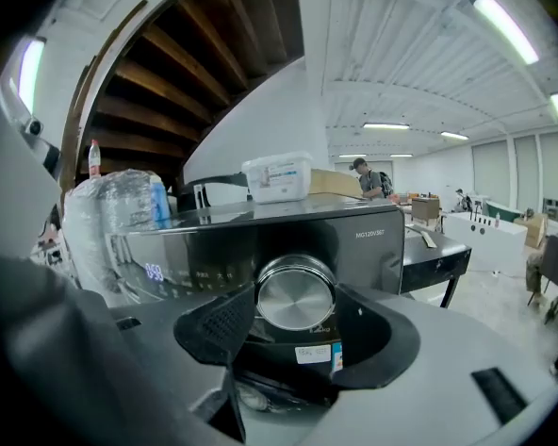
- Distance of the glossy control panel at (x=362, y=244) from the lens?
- 0.10 m.
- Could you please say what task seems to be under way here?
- The gripper seems to be reaching for the knob on the appliance, perhaps to turn it.
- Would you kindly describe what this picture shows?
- A wide-angle view from a gripper facing a black appliance with a round knob, in a bright workshop-like room with tables and a few people in the background.
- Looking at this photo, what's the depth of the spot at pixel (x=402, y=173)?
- 3.93 m.
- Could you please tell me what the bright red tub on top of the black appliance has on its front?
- The tub on top of the appliance is actually white and translucent rather than red, and it has a label on its front.
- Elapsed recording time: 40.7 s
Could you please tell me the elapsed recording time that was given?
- 40.7 seconds
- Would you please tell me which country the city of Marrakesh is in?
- Marrakesh is in Morocco.
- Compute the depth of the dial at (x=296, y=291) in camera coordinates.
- 0.10 m.
